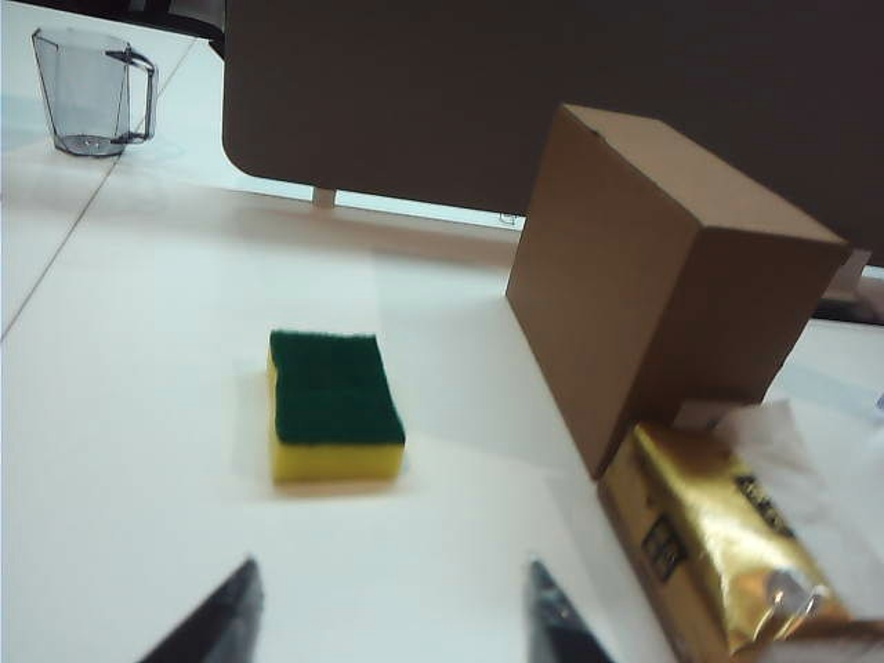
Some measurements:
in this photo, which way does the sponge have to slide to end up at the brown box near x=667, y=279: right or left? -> right
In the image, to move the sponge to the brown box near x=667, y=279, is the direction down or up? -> up
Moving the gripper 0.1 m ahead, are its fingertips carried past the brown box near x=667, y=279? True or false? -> false
